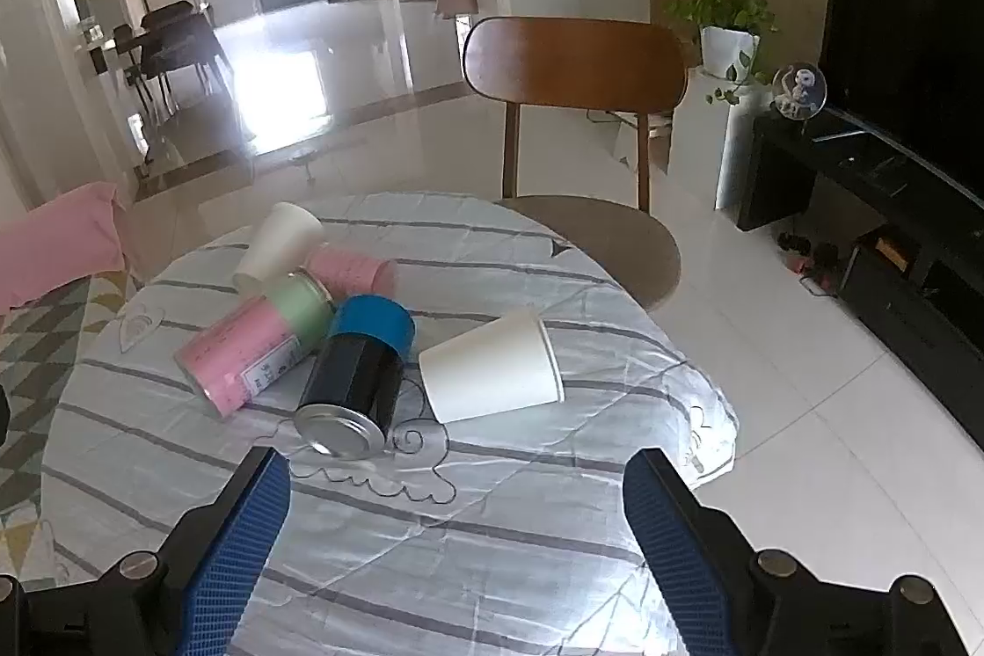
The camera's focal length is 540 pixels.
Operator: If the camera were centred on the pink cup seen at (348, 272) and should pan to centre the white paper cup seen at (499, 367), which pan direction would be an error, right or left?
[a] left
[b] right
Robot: [a] left
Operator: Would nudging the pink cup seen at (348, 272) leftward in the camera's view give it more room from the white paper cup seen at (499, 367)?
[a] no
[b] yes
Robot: [b] yes
